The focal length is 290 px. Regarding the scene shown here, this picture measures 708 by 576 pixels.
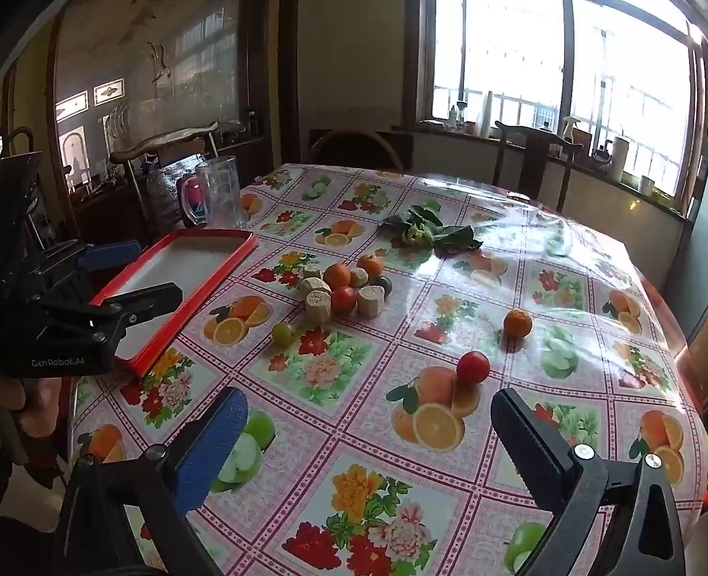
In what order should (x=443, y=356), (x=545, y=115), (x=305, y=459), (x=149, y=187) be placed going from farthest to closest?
(x=545, y=115), (x=149, y=187), (x=443, y=356), (x=305, y=459)

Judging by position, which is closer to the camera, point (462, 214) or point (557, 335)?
point (557, 335)

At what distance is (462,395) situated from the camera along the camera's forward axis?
24.7cm

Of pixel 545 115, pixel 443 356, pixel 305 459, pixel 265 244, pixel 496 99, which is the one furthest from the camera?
pixel 496 99

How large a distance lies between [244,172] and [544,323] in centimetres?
170.2

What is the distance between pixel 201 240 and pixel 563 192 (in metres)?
1.508

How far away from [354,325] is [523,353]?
19.6 cm

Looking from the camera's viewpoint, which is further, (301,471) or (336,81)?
(336,81)

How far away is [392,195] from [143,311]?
1.712 feet

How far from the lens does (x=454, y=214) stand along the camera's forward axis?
52.2cm

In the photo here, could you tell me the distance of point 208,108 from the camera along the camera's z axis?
1329mm

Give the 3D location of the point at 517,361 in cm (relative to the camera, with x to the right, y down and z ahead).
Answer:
(17.5, 7.7, 27.4)

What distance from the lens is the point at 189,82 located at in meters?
1.144

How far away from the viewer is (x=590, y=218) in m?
1.152

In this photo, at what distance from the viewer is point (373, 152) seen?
5.800ft

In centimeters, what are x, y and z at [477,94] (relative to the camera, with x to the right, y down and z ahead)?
(72.8, -118.6, 138.0)

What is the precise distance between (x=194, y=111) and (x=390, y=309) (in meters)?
1.676

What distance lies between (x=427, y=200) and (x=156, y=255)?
1.776ft

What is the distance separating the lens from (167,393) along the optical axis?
0.804 ft

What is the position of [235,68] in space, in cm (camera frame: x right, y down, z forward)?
(-76.6, -140.6, 136.9)

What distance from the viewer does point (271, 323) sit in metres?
0.333

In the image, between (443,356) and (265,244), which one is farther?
(265,244)

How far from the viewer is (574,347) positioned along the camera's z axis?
269 mm
